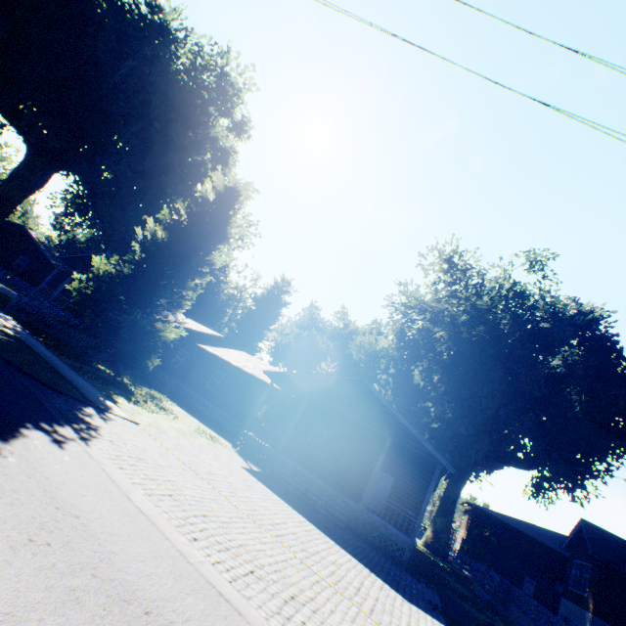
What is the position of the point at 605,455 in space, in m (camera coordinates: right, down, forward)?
(29.16, 14.17, 31.16)

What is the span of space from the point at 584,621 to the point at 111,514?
3188 centimetres

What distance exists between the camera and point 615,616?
2006 cm

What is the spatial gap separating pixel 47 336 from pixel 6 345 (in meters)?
8.21

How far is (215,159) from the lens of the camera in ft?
148

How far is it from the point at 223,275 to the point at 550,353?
4778 cm

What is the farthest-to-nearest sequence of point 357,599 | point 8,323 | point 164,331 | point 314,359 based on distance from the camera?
1. point 314,359
2. point 164,331
3. point 8,323
4. point 357,599

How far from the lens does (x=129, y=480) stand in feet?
18.5

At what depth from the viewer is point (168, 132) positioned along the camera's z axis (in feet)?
97.1

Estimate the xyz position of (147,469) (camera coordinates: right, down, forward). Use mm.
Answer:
(-3474, 3290, 6559)

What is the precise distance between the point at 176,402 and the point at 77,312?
9951mm

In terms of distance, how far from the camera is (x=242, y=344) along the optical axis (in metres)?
50.7

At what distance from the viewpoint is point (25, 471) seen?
412cm

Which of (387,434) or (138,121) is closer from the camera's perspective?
(387,434)

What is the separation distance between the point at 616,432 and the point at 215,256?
36.1m

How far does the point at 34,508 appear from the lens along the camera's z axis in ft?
11.7

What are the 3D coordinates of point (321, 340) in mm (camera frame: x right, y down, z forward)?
(1760, 5900, 66250)

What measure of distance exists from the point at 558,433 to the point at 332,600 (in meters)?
34.0

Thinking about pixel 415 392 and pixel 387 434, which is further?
pixel 415 392

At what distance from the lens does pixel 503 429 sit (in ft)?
96.1

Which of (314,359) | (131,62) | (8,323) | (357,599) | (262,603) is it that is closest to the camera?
(262,603)

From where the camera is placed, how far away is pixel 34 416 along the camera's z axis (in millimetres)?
5934

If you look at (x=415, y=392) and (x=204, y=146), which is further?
(x=204, y=146)
